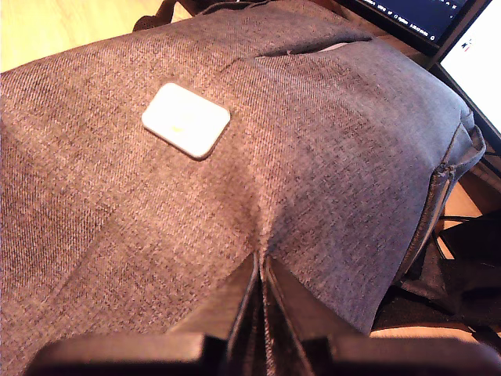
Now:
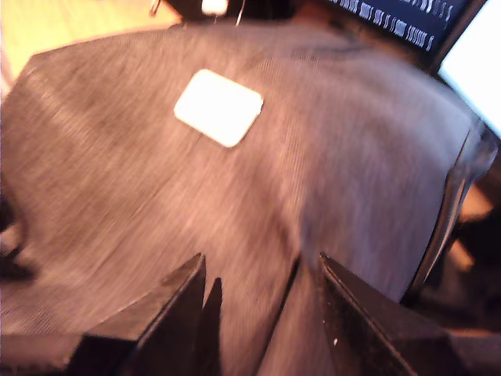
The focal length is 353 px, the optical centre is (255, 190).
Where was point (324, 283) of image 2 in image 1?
on the gripper
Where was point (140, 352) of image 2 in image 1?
on the gripper
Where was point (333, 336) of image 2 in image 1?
on the gripper
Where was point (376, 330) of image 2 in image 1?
on the gripper
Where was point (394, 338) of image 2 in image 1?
on the gripper
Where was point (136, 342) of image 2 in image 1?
on the gripper
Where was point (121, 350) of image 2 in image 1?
on the gripper
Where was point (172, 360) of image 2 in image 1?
on the gripper
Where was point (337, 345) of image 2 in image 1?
on the gripper
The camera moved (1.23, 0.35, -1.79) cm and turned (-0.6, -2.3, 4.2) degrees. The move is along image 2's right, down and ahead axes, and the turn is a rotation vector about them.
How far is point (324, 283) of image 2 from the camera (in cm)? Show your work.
Same point in image 1: it moves with the camera, so can't triangulate
Depth by eye ≈ 11.7 cm
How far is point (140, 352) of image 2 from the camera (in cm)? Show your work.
Same point in image 1: it moves with the camera, so can't triangulate
Depth by eye ≈ 7.5 cm
